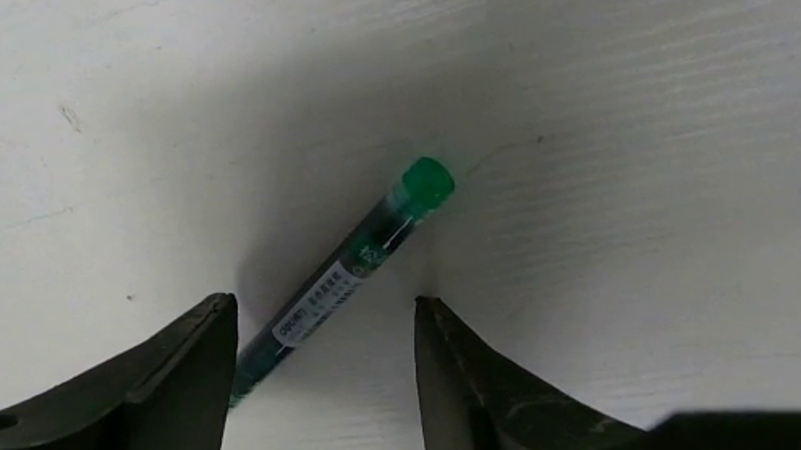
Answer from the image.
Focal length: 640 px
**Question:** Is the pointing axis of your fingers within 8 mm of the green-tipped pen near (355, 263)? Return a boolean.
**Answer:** False

